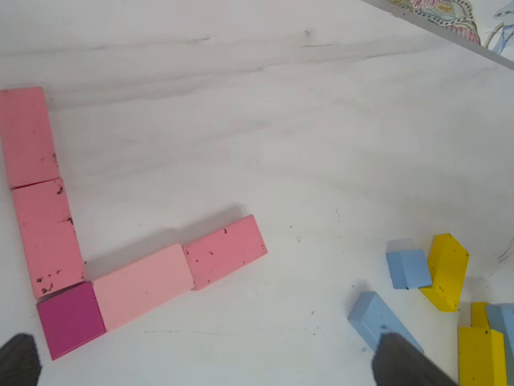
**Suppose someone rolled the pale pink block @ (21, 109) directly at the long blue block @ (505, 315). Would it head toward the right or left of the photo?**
right

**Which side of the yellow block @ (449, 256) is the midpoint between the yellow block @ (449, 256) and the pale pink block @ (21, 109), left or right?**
left

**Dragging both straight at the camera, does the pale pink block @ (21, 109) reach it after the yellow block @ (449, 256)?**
no

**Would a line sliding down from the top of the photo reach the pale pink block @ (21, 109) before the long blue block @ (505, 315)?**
yes

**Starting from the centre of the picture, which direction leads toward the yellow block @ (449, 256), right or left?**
right

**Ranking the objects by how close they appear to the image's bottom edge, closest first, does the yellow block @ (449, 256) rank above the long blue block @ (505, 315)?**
no

